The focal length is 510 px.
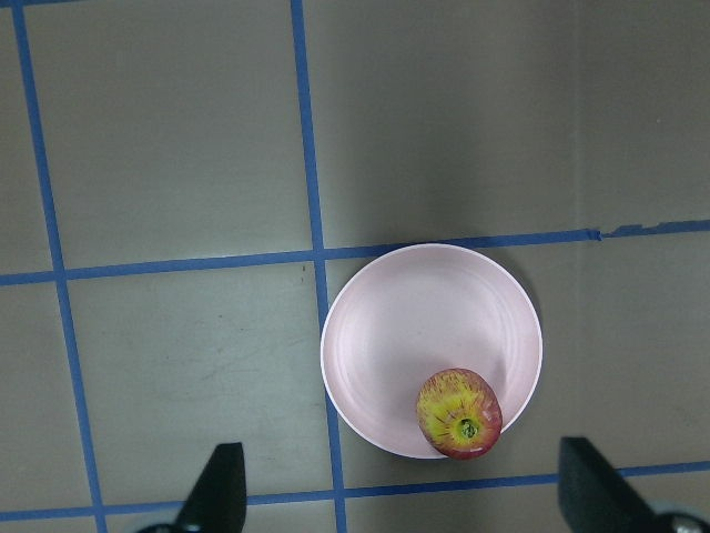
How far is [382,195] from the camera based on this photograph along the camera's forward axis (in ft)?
1.52

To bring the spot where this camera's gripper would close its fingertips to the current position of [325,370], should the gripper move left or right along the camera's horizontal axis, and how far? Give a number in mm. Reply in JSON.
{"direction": "left", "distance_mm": 43}

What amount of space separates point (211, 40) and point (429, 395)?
35.8cm

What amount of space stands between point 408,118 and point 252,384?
0.29 m

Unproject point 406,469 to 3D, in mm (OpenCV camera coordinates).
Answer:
(46, 200, 505)

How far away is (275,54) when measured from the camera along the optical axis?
0.44 m

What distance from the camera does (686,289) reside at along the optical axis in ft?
1.56

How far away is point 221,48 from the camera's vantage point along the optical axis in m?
0.44

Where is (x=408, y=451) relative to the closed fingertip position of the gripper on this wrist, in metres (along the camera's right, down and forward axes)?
(0.034, 0.114, 0.316)

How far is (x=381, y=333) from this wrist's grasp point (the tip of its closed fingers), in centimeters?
31.9

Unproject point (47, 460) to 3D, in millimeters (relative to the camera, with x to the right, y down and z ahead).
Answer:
(-307, 191, 501)

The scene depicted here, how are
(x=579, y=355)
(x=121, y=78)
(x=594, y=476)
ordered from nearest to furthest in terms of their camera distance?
(x=594, y=476), (x=121, y=78), (x=579, y=355)

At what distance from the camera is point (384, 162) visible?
0.46 m

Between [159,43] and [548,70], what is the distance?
338 millimetres

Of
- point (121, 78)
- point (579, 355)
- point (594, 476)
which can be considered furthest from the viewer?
point (579, 355)

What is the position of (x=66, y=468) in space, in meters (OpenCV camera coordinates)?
(-0.289, 0.199, 0.503)

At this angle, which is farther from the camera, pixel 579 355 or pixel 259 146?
pixel 579 355

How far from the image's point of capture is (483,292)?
0.47 m

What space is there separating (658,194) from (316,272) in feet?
1.04

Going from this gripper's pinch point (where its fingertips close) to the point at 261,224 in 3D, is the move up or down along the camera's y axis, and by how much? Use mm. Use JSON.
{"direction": "up", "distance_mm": 95}

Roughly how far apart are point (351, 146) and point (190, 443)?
12.75 inches

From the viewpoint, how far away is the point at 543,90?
0.45 m

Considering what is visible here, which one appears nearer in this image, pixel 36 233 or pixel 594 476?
pixel 594 476

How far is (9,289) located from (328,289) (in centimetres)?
29.7

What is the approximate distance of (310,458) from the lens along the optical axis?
0.50 meters

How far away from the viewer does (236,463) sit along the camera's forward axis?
0.452ft
